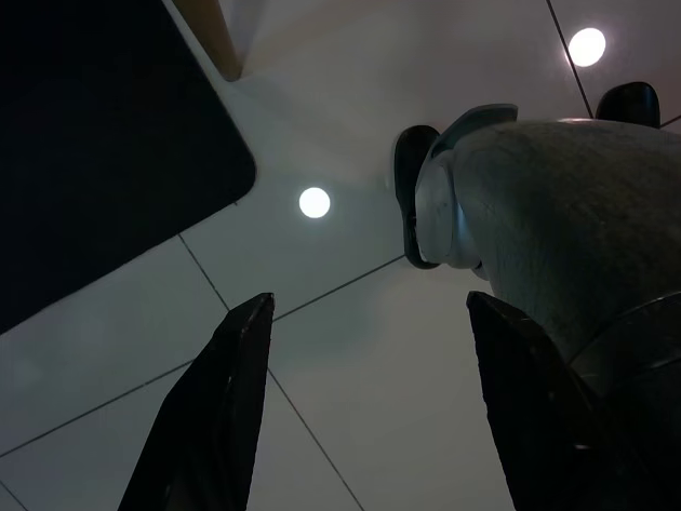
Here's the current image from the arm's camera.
Measured from the camera, the spot at pixel x=197, y=272 is 63.7 cm away.
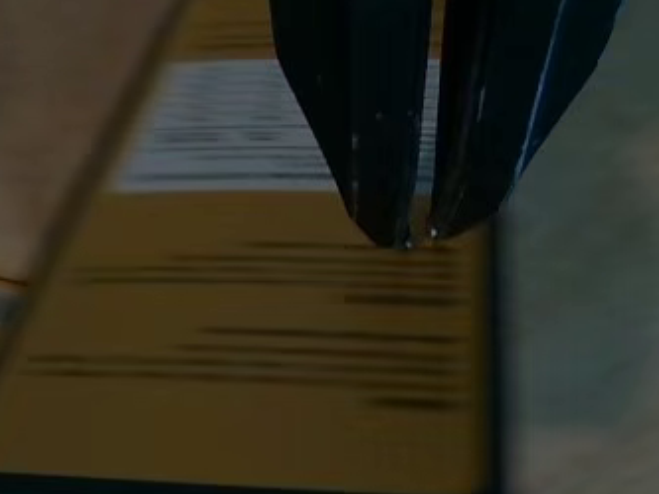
Measured from the camera, the spot at pixel x=224, y=20 is 18.2 cm away.
